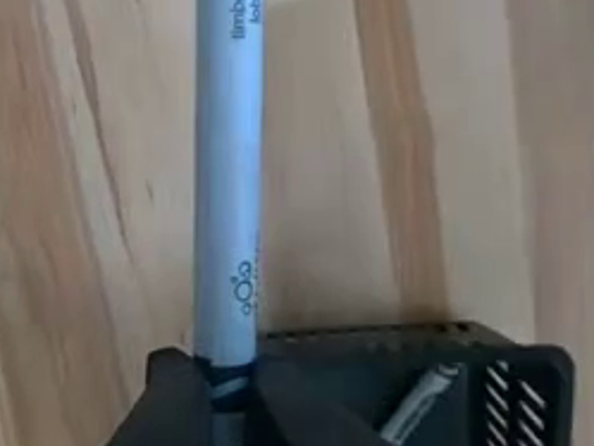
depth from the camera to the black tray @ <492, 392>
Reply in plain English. Measured from the camera, the black tray @ <492, 392> is 271 millimetres away.
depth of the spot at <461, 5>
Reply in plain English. Measured from the camera, the spot at <461, 5> is 250 millimetres away.
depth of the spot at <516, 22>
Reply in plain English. Measured from the camera, the spot at <516, 22> is 251 millimetres away.
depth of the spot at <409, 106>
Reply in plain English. Measured from the camera, the spot at <409, 106> is 258 millimetres away.
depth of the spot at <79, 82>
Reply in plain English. Measured from the camera, the spot at <79, 82> is 254 millimetres away.
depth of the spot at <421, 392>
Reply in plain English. Measured from the camera, the spot at <421, 392> is 276 millimetres away.
